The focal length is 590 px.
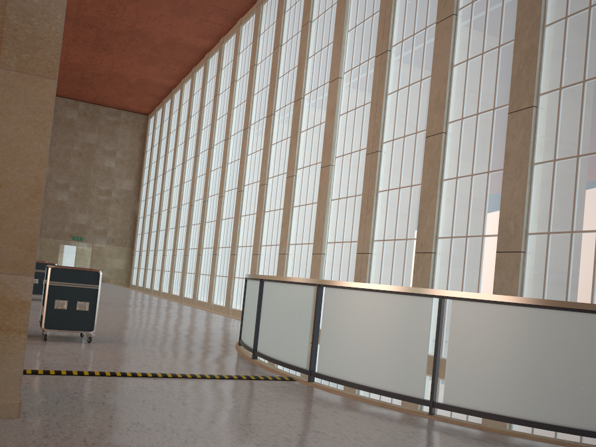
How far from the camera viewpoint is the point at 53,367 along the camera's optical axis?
885cm

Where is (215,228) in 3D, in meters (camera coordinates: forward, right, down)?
(35.49, -4.98, 0.29)

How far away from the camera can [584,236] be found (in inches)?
499

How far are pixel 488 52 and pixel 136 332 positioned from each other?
1197 cm

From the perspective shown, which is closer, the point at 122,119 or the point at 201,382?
the point at 201,382

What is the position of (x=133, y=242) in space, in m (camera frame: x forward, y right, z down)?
(59.24, -16.62, 1.89)

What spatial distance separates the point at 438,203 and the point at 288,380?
896cm

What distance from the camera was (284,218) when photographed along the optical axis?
26.5m

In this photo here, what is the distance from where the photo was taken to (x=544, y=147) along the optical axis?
46.0 feet

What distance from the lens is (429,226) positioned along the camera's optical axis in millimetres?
17189

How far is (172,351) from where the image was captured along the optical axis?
12030mm

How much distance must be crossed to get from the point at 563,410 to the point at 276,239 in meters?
20.7

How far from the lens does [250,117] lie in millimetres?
32578

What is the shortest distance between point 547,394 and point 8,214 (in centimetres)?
667

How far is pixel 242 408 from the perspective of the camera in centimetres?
733

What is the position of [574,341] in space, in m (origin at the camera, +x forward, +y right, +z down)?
(7.37, 3.47, 1.49)

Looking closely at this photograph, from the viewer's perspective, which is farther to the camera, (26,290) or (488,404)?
(488,404)

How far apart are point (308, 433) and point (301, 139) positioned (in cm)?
2087

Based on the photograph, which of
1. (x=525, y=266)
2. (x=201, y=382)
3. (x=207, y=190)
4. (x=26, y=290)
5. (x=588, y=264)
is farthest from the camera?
(x=207, y=190)

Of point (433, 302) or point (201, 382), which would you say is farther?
point (433, 302)

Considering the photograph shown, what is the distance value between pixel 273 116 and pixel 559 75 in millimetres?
17284

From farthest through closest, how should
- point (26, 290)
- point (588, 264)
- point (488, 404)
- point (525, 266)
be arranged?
point (525, 266) → point (588, 264) → point (488, 404) → point (26, 290)

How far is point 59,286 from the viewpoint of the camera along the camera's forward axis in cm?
1179
